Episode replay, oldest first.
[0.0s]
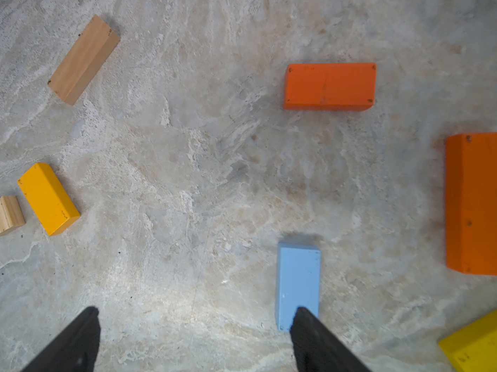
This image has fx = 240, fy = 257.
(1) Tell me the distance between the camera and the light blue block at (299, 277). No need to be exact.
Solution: 20 cm.
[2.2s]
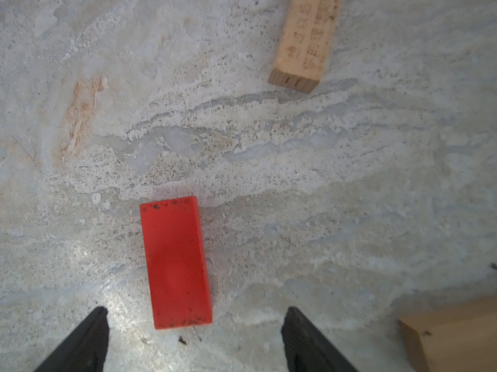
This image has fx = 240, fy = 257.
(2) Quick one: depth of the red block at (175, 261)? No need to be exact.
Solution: 12 cm.
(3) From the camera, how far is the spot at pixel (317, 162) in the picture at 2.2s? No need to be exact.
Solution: 14 cm.
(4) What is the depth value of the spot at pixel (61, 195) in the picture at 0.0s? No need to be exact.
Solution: 19 cm.
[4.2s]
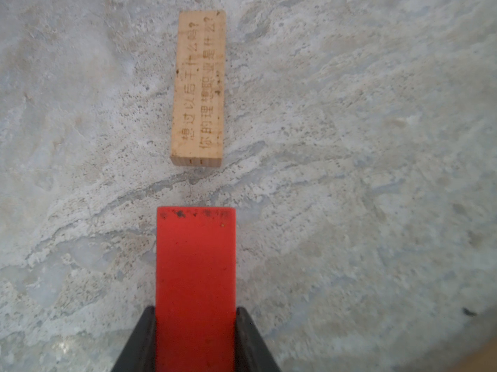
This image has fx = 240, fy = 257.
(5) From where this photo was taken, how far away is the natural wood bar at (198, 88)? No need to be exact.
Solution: 11 cm.
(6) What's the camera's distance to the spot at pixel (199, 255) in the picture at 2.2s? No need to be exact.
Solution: 12 cm.
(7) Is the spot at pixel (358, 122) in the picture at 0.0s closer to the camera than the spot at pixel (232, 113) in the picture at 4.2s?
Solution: No.
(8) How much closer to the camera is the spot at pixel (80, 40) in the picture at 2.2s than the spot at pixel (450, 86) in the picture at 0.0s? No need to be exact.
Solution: 9 cm.
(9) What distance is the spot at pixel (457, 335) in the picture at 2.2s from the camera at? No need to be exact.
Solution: 14 cm.
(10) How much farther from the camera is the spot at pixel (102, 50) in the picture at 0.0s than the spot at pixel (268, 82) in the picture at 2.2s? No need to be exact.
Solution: 5 cm.
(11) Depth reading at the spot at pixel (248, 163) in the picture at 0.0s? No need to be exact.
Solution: 21 cm.
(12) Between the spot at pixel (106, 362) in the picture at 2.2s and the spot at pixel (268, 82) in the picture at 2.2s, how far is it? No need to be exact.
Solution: 18 cm.
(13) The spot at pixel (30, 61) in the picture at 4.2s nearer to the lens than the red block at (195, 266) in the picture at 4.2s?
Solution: No.
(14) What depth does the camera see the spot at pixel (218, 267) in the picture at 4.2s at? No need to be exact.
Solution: 9 cm.
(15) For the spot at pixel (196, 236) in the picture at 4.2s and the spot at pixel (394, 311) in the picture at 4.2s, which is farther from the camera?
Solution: The spot at pixel (394, 311) in the picture at 4.2s.
